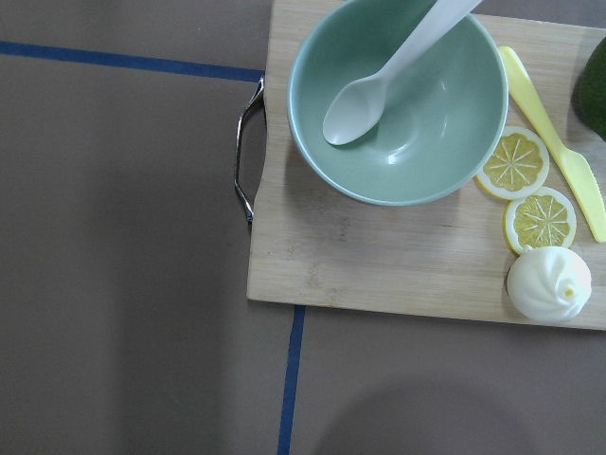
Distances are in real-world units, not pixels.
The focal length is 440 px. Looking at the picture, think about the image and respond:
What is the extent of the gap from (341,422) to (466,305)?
0.139m

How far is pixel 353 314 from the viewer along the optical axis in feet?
1.168

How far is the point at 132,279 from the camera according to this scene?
0.352 m

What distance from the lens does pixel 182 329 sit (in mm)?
353

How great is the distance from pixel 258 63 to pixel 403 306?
0.227 metres

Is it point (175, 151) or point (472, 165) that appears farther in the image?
point (175, 151)

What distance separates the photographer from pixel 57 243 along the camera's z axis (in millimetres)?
350

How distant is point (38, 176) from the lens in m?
0.349

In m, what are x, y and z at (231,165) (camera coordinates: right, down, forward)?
(-0.058, -0.049, 0.351)

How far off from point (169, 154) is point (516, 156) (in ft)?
0.913

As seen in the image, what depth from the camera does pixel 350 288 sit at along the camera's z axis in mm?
350

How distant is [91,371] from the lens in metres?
0.352

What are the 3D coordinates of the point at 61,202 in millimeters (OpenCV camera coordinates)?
(-194, -19, 349)

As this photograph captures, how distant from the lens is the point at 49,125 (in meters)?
0.348

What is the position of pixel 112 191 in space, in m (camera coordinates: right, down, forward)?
(-0.153, -0.027, 0.350)

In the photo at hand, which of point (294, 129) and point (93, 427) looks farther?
point (93, 427)

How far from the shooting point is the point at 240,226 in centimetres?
35.2

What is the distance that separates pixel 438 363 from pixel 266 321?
0.145 metres

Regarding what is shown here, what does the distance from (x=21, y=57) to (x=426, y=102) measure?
0.319 metres

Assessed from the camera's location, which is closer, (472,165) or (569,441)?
(472,165)

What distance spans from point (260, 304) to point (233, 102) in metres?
0.164
